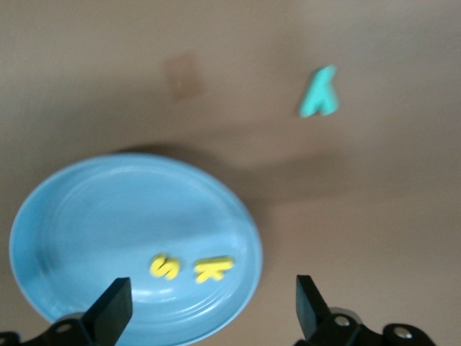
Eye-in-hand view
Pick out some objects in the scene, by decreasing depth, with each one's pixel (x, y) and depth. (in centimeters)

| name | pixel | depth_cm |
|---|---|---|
| yellow letter | [206, 269] | 25.2 |
| yellow letter | [160, 267] | 24.6 |
| blue plate | [148, 220] | 23.2 |
| teal letter | [321, 97] | 20.2 |

